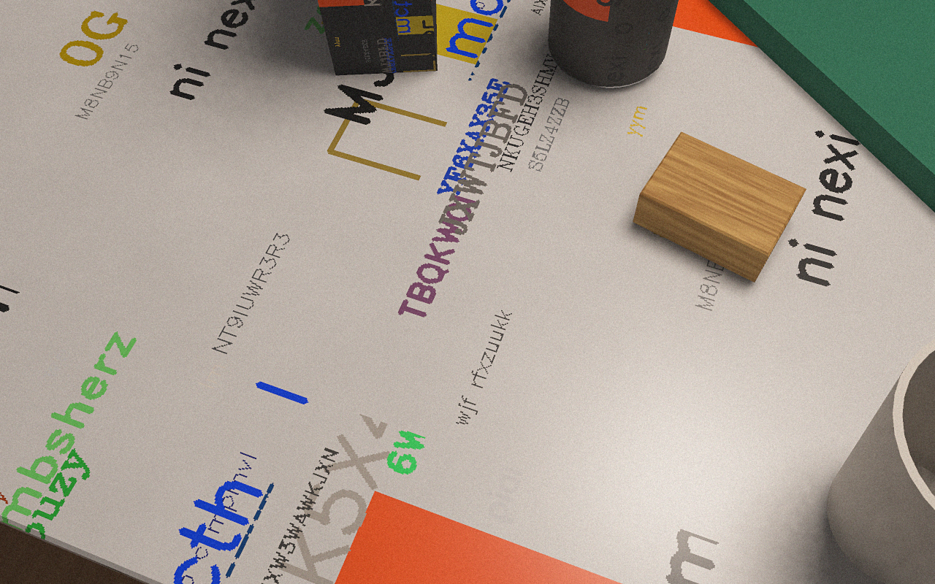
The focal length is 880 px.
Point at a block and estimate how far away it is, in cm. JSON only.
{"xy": [717, 205], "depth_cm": 40.9}
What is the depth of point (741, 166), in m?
0.419
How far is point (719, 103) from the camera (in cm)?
47.2
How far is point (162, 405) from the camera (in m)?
0.399
